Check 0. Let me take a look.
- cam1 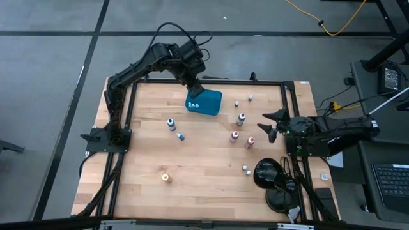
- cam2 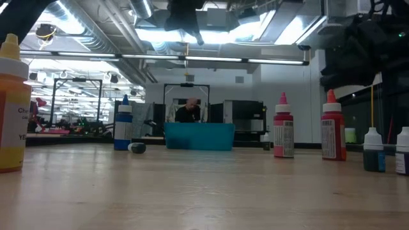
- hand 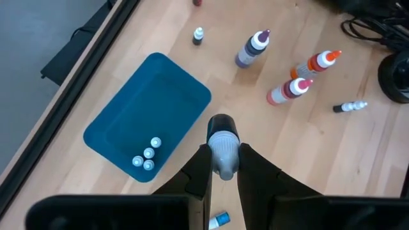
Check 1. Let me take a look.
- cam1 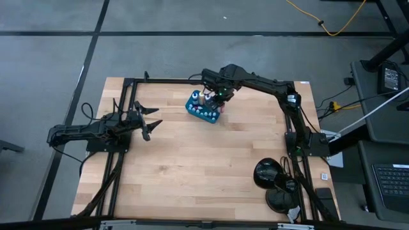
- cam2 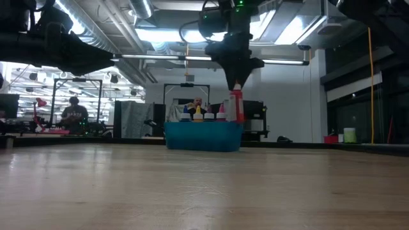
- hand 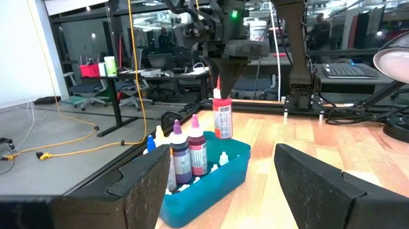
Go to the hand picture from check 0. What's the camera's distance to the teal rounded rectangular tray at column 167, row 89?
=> 407 mm or so.
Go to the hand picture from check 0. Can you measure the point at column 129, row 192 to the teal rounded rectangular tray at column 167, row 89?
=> Estimated: 204 mm.
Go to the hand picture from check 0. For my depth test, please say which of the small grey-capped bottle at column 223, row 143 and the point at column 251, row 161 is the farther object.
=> That's the small grey-capped bottle at column 223, row 143.
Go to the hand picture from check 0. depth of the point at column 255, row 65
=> Roughly 451 mm from the viewpoint.
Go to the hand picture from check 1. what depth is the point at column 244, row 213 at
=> The camera is 323 mm from the point at column 244, row 213.
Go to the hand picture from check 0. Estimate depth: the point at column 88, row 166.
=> 366 mm, roughly.
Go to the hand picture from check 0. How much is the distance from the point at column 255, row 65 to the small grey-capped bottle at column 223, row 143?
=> roughly 384 mm
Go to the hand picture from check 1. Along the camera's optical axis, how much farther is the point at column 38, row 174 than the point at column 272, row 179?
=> I'd say 1660 mm.
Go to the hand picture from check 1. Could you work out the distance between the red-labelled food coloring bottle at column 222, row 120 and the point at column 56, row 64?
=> They're about 5207 mm apart.
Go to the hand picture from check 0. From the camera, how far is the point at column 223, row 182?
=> The depth is 406 mm.
